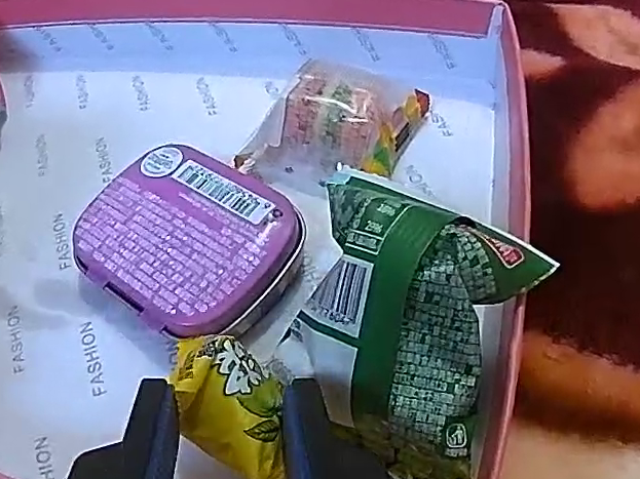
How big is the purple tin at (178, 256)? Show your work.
Physical size ≈ 4.8 cm
Edges: (137, 311), (244, 172)
Size in pixels = √((244 − 137)² + (311 − 172)²) = 175 px
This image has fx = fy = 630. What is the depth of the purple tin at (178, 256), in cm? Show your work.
Distance = focal length × physical size / size in pixels = 630 × 4.8 / 175 = 17.3 cm
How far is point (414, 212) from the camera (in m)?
0.12
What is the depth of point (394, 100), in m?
0.18
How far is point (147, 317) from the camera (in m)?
0.16
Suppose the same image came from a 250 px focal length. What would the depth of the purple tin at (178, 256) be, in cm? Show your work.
Distance = focal length × physical size / size in pixels = 250 × 4.8 / 175 = 6.9 cm
